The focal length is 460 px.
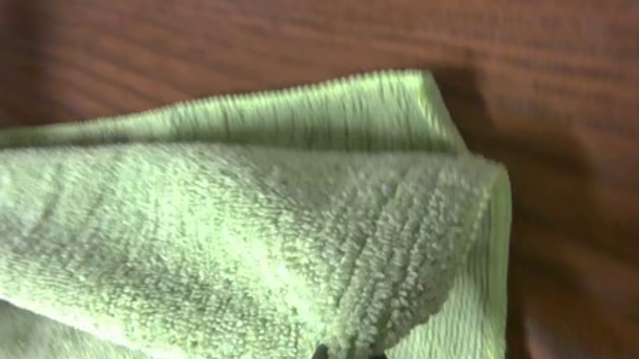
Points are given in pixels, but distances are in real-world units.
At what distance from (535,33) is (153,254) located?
0.143m

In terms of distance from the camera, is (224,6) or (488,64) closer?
(488,64)

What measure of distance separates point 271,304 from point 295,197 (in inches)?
1.22

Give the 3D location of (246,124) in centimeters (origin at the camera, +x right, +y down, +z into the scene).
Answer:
(-2.7, -2.0, 17.8)

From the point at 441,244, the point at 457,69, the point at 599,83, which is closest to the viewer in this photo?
the point at 441,244

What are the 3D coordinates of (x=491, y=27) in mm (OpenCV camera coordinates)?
(53, -47, 143)

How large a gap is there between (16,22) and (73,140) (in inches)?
3.97

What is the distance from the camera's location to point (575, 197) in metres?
0.124

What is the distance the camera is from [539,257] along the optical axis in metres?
0.126

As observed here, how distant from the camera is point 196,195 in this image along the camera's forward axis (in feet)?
0.511

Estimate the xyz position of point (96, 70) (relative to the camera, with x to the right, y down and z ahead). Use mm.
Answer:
(-109, -53, 235)

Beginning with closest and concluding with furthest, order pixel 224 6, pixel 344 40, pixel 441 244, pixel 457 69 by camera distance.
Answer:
pixel 441 244 < pixel 457 69 < pixel 344 40 < pixel 224 6

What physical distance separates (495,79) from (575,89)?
2.3 cm

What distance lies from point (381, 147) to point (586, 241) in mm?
66

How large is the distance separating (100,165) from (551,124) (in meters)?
0.165

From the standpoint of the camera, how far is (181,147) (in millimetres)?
173

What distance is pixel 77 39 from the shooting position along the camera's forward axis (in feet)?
0.808

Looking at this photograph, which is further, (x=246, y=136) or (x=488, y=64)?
(x=246, y=136)

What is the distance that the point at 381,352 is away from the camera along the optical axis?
8.7 cm

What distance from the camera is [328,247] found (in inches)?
4.53

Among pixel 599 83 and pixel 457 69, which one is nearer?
pixel 599 83

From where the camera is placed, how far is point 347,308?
101mm

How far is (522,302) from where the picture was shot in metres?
0.126
